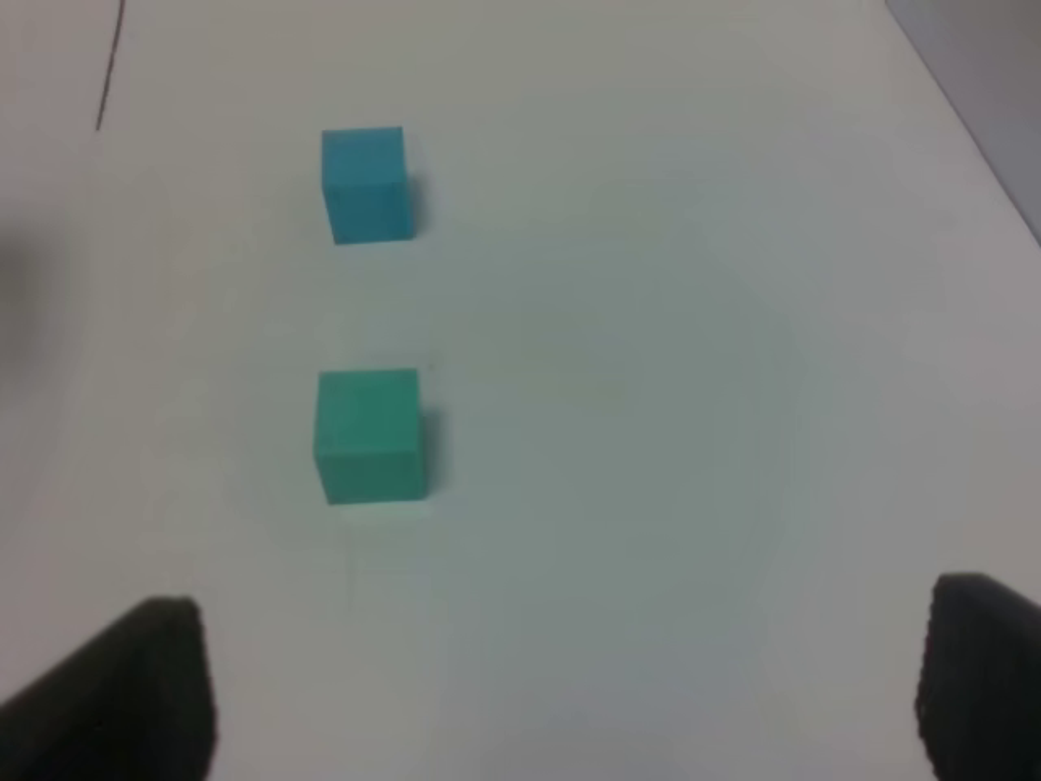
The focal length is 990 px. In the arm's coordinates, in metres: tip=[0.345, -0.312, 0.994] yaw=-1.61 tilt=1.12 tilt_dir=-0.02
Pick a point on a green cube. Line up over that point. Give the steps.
Green cube: pixel (370, 433)
Where the gripper would land: below the picture
Error right in the picture ≈ -0.060 m
Error up in the picture ≈ 0.186 m
Picture right, in the arm's axes = (cos(yaw), sin(yaw)) = (cos(-1.61), sin(-1.61)) = (-0.039, -0.999)
Picture up, in the arm's axes = (-sin(yaw), cos(yaw)) = (0.999, -0.039)
Move = error right × picture right + error up × picture up = -0.060 × (-0.039, -0.999) + 0.186 × (0.999, -0.039) = (0.188, 0.053) m
New position = tip + move = (0.345, -0.312) + (0.188, 0.053) = (0.533, -0.259) m
Length of the move = √(0.188² + 0.053²) = 0.195 m
Lined up to begin with (within 0.02 m)? 0.195 ≥ 0.02, so no
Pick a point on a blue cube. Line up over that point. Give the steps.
Blue cube: pixel (363, 183)
Where the gripper would land: below the picture
Error right in the picture ≈ -0.075 m
Error up in the picture ≈ 0.331 m
Picture right, in the arm's axes = (cos(yaw), sin(yaw)) = (cos(-1.61), sin(-1.61)) = (-0.039, -0.999)
Picture up, in the arm's axes = (-sin(yaw), cos(yaw)) = (0.999, -0.039)
Move = error right × picture right + error up × picture up = -0.075 × (-0.039, -0.999) + 0.331 × (0.999, -0.039) = (0.334, 0.062) m
New position = tip + move = (0.345, -0.312) + (0.334, 0.062) = (0.679, -0.250) m
Length of the move = √(0.334² + 0.062²) = 0.340 m
Lined up to begin with (within 0.02 m)? 0.340 ≥ 0.02, so no
